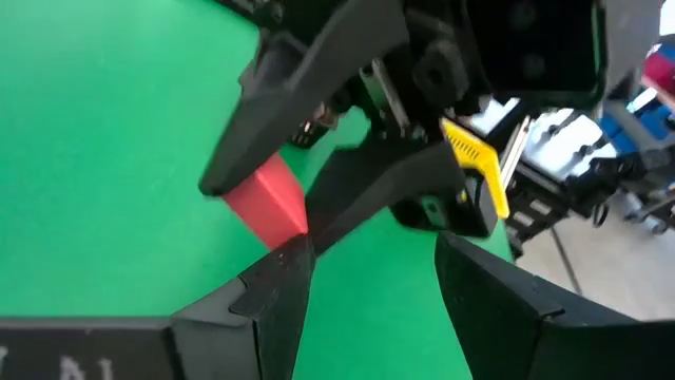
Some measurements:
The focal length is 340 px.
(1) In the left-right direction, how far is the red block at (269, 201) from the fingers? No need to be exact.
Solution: 0.03 meters left
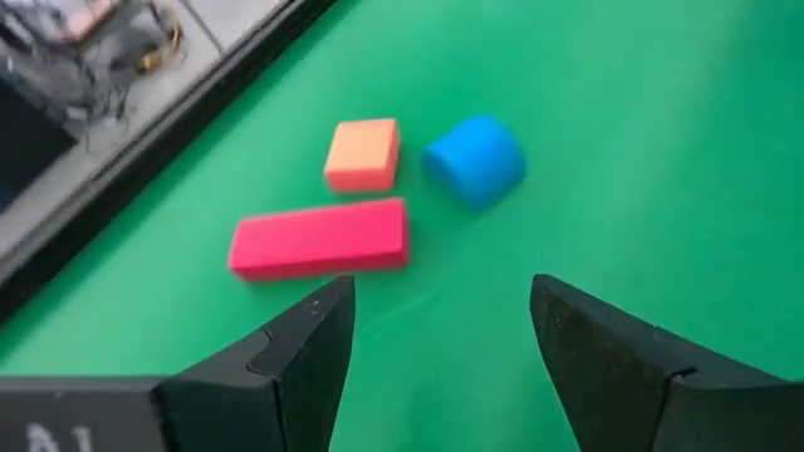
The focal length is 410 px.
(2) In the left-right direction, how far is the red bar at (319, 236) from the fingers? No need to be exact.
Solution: 0.05 meters left
